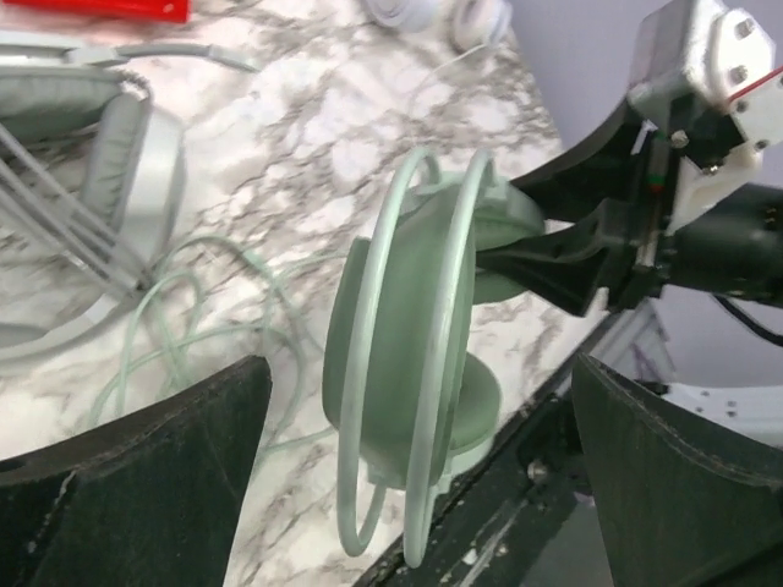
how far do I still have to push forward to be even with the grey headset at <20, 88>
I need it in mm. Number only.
190

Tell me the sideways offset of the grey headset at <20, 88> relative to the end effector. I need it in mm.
221 to the left

